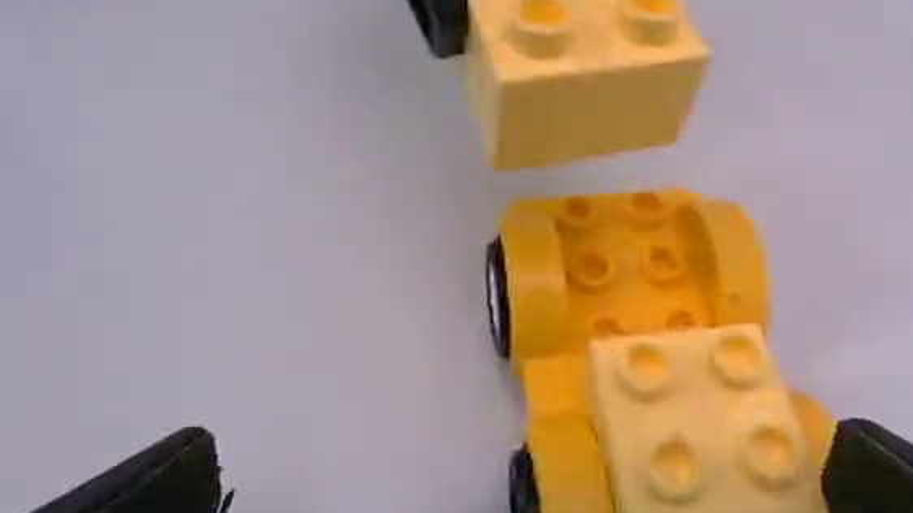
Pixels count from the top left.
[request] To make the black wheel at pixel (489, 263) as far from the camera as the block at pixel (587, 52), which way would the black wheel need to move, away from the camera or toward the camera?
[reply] Toward the camera.
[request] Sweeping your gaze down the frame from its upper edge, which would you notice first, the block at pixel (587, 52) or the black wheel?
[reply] The block.
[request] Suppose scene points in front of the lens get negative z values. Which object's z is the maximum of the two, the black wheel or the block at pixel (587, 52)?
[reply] The block.
